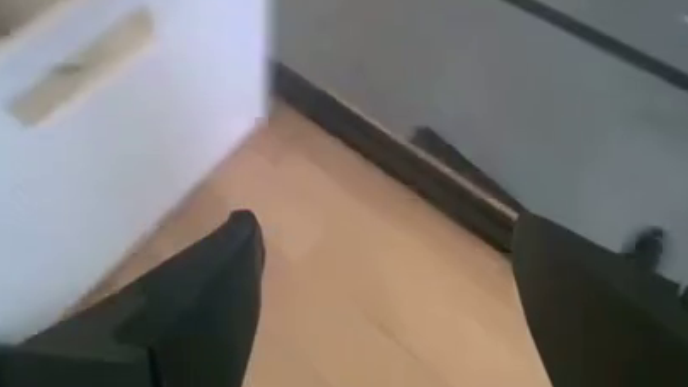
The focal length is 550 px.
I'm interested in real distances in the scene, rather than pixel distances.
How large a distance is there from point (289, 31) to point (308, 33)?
5.8cm

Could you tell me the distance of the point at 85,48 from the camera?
253mm

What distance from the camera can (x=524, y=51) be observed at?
64.52 inches

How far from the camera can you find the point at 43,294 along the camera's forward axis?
0.330 meters

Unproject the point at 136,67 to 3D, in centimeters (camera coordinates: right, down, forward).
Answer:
(-10.2, -6.2, 26.2)

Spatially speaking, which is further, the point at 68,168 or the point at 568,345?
the point at 68,168

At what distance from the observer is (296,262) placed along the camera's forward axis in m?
0.389

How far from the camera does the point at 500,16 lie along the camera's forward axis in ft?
5.624

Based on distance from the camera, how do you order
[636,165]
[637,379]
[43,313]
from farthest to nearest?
1. [636,165]
2. [43,313]
3. [637,379]

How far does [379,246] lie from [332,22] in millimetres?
1401

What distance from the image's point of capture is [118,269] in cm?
38.2

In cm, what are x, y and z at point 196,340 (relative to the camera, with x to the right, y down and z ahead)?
(-1.8, 1.8, 6.7)

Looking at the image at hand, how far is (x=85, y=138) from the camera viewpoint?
26.8 centimetres

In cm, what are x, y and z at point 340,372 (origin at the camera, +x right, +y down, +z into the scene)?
(-0.2, 11.2, 35.5)

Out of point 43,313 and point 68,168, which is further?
point 43,313

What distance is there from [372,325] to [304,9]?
4.897 feet

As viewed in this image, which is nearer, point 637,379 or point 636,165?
point 637,379

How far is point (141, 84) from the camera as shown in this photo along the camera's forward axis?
0.900ft

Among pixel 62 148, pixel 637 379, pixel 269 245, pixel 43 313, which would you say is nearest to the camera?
pixel 637 379

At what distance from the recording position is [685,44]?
168.3 cm

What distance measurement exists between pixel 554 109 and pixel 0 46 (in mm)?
1534

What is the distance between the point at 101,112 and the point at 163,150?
0.069 metres

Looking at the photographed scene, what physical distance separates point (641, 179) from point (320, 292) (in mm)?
1332
